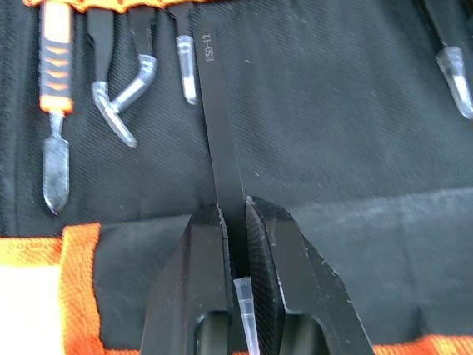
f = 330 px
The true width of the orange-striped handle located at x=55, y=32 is 1.0 centimeters.
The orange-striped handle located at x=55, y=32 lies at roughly 11.7 centimeters from the camera.
